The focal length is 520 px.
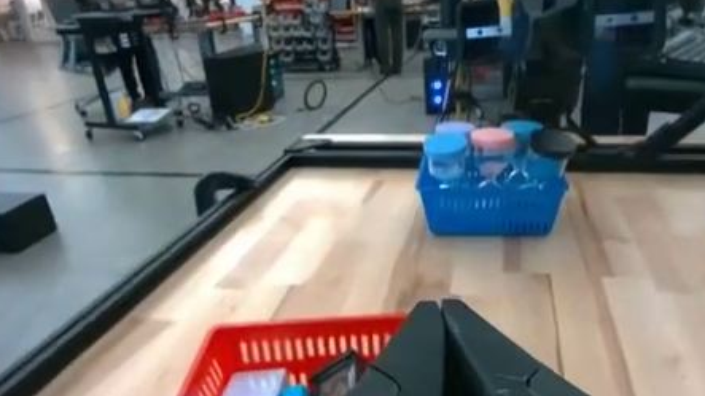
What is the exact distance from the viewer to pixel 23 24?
533.5 centimetres

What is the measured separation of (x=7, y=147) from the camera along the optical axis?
428.1 cm

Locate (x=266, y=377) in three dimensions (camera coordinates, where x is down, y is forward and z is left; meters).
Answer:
(0.110, 0.313, 0.052)

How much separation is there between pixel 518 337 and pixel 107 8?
415.2 cm

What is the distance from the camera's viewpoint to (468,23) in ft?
1.692

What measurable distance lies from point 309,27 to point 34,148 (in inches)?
101.35

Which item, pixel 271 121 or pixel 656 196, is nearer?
pixel 656 196

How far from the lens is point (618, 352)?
0.347 metres

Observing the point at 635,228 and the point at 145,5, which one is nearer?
the point at 635,228

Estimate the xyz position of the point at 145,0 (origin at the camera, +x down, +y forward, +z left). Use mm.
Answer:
(-1394, 3854, 1457)

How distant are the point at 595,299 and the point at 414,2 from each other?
16.464 feet

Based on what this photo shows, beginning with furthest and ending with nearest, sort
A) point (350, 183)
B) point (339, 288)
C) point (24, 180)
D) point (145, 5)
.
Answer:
point (145, 5), point (24, 180), point (350, 183), point (339, 288)

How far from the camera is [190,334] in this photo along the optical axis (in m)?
0.419

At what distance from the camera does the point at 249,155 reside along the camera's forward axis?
3663 millimetres

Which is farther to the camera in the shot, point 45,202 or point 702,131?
point 45,202

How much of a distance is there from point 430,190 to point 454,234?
58 mm

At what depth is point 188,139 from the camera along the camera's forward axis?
4.150m

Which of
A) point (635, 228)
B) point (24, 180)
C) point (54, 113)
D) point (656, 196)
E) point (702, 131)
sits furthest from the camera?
point (54, 113)

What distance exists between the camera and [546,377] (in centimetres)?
6.7

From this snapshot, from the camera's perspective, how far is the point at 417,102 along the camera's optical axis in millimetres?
4372

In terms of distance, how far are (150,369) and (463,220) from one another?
1.043 ft

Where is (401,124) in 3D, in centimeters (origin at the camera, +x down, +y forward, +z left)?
(-54.6, 390.3, -37.8)

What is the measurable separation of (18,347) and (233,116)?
9.470ft
